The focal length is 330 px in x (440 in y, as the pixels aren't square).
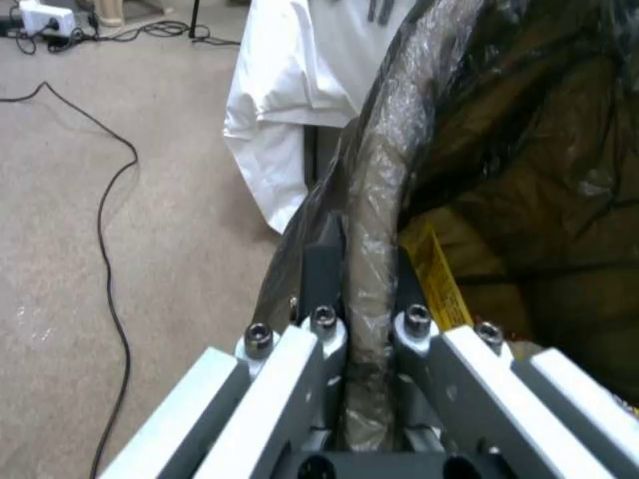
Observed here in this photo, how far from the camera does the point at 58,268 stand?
63.3 cm

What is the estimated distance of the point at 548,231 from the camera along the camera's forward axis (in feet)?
0.74

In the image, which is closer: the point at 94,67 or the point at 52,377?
the point at 52,377

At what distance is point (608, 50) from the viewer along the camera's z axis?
15.1 cm

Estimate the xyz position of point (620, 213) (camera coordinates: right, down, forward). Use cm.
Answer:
(18.0, -1.3, 19.1)

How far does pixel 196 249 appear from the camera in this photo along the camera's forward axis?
69.4 cm

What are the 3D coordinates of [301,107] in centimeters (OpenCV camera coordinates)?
(-3.5, -19.8, 63.6)

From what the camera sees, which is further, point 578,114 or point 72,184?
point 72,184

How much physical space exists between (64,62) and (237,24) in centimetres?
76.1

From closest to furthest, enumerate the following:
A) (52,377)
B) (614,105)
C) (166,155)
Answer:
(614,105) → (52,377) → (166,155)

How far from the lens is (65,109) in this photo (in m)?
1.00

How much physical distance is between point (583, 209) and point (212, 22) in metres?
1.79

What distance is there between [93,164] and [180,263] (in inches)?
15.66

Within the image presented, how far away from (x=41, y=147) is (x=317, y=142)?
75.2cm

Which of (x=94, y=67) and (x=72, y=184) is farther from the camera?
(x=94, y=67)

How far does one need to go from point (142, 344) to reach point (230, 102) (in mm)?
357

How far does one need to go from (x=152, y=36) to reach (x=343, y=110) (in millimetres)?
1249

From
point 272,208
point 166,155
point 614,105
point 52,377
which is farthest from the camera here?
point 166,155

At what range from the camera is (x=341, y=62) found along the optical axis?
59.9cm

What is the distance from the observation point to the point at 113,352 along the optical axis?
1.756ft

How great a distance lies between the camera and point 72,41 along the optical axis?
4.329 ft

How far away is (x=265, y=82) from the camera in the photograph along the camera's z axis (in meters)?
0.57

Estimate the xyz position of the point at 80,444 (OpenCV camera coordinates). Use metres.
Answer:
(-0.333, 0.212, 0.448)
